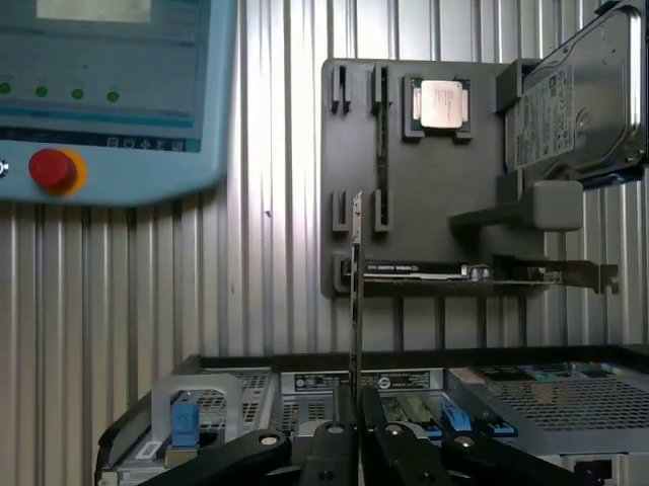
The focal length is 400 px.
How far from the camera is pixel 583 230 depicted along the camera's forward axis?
38.1cm

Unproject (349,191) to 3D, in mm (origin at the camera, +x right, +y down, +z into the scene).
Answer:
(22, -49, 349)

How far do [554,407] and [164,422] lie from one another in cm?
24.4

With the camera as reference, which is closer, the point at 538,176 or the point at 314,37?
the point at 538,176

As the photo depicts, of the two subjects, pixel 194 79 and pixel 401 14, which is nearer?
pixel 194 79

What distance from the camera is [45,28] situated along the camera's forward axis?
326 mm

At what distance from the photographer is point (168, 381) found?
0.735 ft

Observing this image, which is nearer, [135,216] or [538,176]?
[538,176]

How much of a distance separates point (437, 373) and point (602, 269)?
161mm

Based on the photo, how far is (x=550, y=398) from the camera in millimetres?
279

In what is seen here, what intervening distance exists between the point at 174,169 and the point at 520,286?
32.7cm

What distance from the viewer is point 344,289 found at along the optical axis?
323 mm

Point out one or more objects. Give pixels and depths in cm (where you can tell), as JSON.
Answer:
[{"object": "holder plate", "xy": [426, 201], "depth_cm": 36.4}, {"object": "red button", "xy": [54, 169], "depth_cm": 29.5}, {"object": "hard drive", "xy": [584, 97], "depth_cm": 26.0}, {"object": "ram", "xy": [356, 294]}, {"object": "metal bracket", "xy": [586, 274], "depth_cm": 26.1}, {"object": "processor chip", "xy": [440, 103], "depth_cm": 35.2}]

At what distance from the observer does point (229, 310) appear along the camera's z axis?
35.9 centimetres

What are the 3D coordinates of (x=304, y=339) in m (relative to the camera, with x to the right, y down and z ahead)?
(-0.017, 0.083, 0.362)

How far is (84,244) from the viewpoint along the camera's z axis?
35.5cm

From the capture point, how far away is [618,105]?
23.3 centimetres

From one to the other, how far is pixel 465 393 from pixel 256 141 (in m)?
0.277
